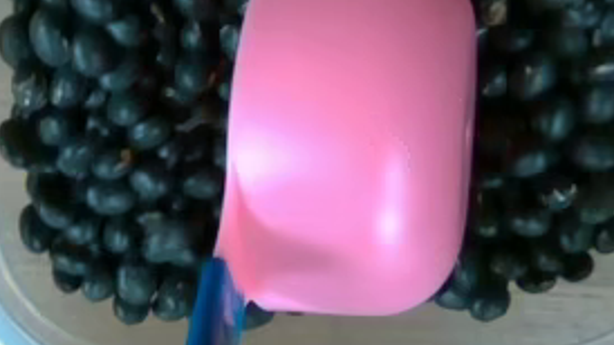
(1) I want the one farther from the camera, the spot at pixel [274, 337] or the spot at pixel [550, 54].
Solution: the spot at pixel [274, 337]
(2) If I drew a straight line from the spot at pixel [95, 117] to the spot at pixel [36, 209], how long would it be (inches)? No need to be exact.
Solution: approximately 1 inch
(3) Is the spot at pixel [581, 133] more distant from the camera than 5 inches? Yes or no?
Solution: yes
(4) Report the depth value at the spot at pixel [377, 238]. (Unit: inches) No need to be exact.
Solution: approximately 5 inches
(5) Can you tell how far the spot at pixel [95, 117] is from the camera (inches)? No need to be exact.
Solution: approximately 6 inches
(6) please estimate depth for the spot at pixel [435, 187]
(Unit: inches) No need to be exact.
Solution: approximately 5 inches
